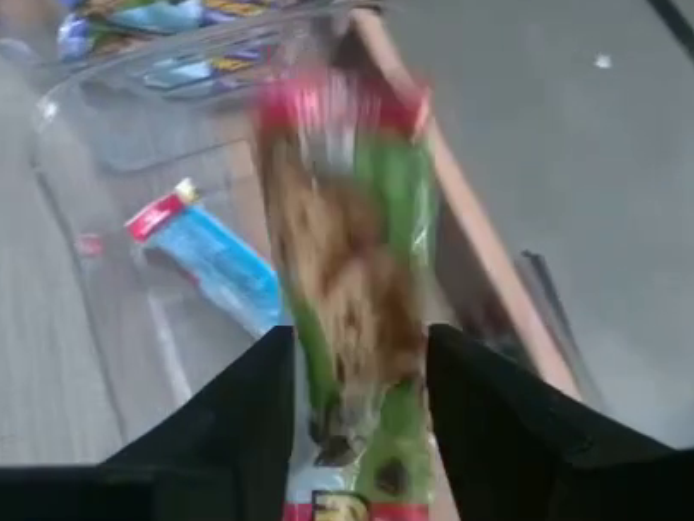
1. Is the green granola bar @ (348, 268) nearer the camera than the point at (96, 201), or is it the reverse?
The green granola bar @ (348, 268).
